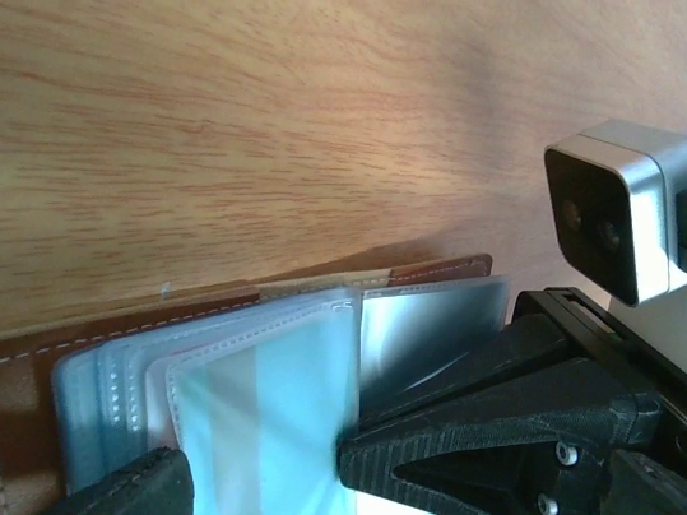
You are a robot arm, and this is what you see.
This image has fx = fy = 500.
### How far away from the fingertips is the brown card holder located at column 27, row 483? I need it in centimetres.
6.5 cm

